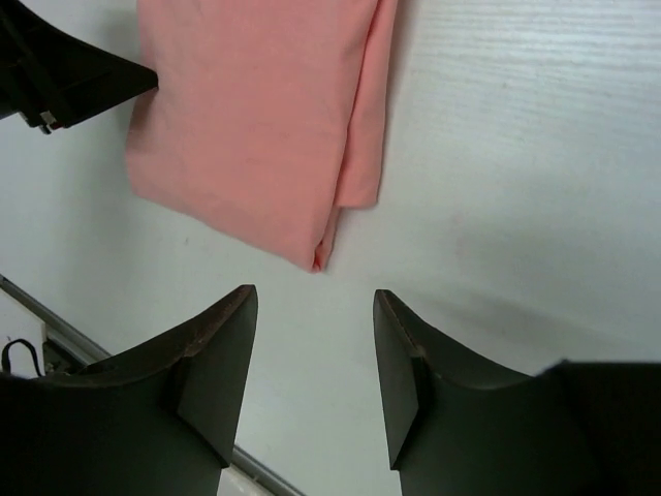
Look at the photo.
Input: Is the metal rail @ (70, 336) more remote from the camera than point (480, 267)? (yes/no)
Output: yes
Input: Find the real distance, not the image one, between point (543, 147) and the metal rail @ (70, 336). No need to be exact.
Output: ~0.65 meters
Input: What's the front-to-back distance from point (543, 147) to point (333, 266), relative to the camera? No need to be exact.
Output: ~0.09 meters
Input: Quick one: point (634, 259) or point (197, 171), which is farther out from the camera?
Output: point (197, 171)
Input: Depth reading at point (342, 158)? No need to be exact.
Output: ~0.27 meters
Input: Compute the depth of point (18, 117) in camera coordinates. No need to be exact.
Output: ~0.54 meters
